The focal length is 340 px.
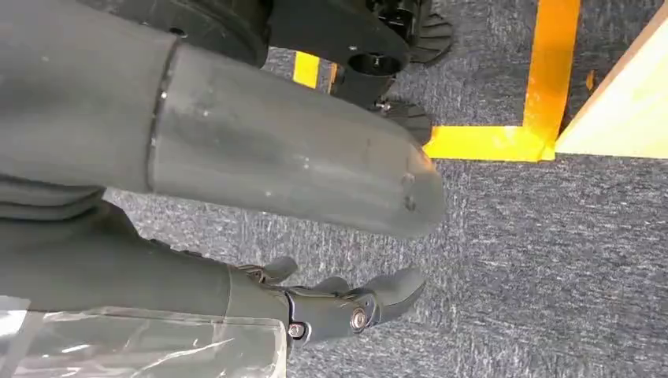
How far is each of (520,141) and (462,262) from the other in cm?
23.0

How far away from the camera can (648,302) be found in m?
0.496

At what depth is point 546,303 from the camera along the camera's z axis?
54.4 cm

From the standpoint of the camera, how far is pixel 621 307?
0.508 metres

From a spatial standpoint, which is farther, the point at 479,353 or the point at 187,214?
the point at 187,214

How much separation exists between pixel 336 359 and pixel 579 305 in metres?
0.425

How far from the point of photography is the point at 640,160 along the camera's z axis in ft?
1.682

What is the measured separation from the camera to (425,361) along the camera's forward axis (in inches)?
23.62

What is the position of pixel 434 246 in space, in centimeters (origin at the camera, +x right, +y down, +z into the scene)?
(18.0, 10.0, 61.5)

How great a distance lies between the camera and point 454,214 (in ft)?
1.994

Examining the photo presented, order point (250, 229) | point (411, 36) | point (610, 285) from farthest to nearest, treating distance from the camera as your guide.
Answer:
point (250, 229) → point (610, 285) → point (411, 36)

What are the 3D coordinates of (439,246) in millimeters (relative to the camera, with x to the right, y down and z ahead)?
(188, 98, 612)

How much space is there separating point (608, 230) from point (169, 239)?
2.932ft

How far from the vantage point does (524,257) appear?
56.1 cm

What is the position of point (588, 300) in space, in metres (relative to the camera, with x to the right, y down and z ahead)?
(0.395, 0.169, 0.523)

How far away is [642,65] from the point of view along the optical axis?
0.879 ft

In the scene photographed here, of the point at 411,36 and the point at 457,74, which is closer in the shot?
the point at 411,36

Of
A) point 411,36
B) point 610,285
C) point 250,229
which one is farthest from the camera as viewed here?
point 250,229

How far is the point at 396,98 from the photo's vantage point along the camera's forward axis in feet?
2.181

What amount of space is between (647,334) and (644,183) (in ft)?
0.726

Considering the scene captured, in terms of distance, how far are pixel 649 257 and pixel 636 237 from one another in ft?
0.106

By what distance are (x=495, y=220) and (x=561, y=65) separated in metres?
0.280
